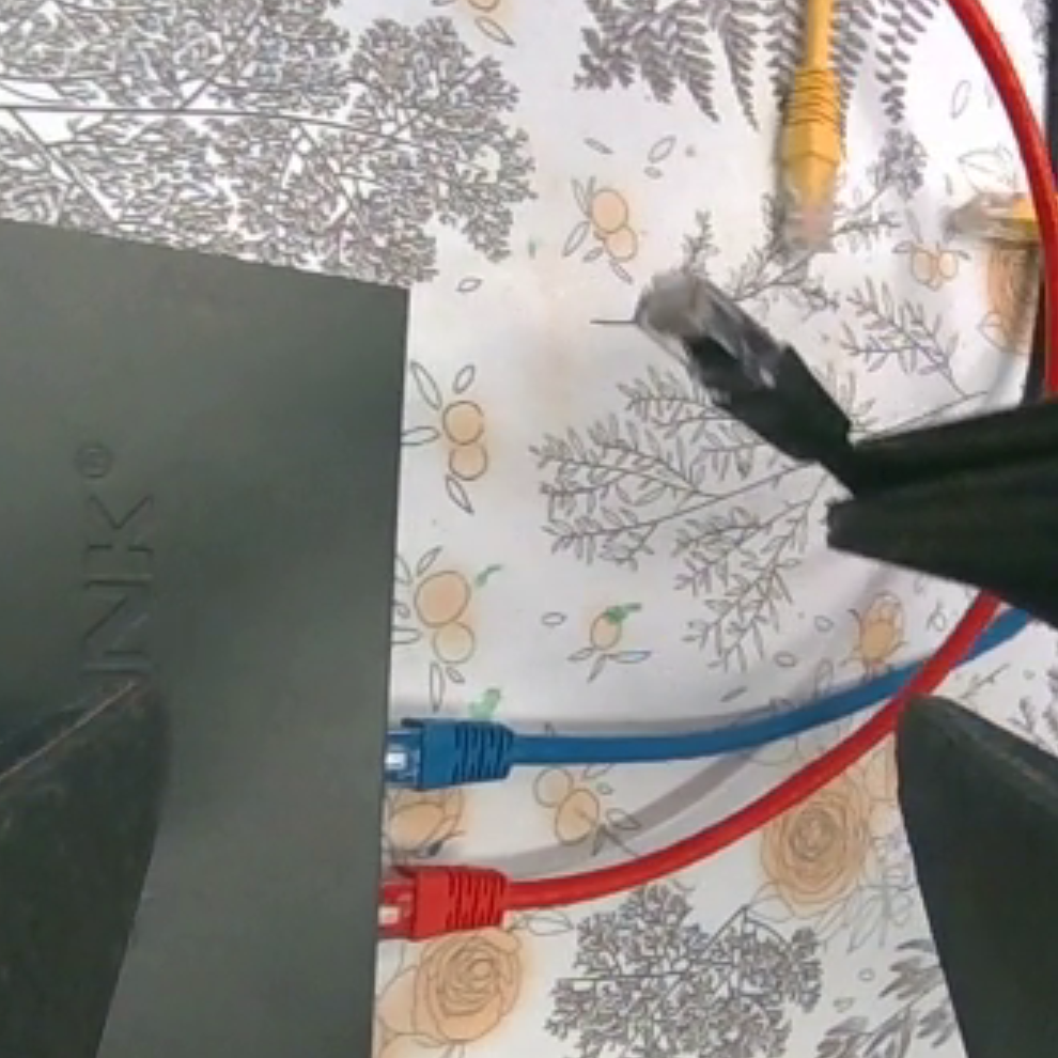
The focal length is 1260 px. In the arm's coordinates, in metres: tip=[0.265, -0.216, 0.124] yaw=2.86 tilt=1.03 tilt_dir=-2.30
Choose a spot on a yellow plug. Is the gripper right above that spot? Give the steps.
Yellow plug: at (809, 139)
Spot straight below the gripper: (262, 675)
Offset right in the picture ≈ 0.147 m
Offset up in the picture ≈ 0.124 m
Picture right, in the arm's axes = (cos(yaw), sin(yaw)) = (cos(2.86), sin(2.86)) = (-0.961, 0.278)
Picture up, in the arm's axes = (-sin(yaw), cos(yaw)) = (-0.278, -0.961)
Move = offset right · picture right + offset up · picture up = 0.147 · (-0.961, 0.278) + 0.124 · (-0.278, -0.961) = (-0.176, -0.078) m
Target = tip + move = (0.265, -0.216) + (-0.176, -0.078) = (0.089, -0.294) m
Distance to move = √((-0.176)² + (-0.078)²) = 0.193 m
Lined up (within 0.02 m)? 0.193 ≥ 0.02, so no
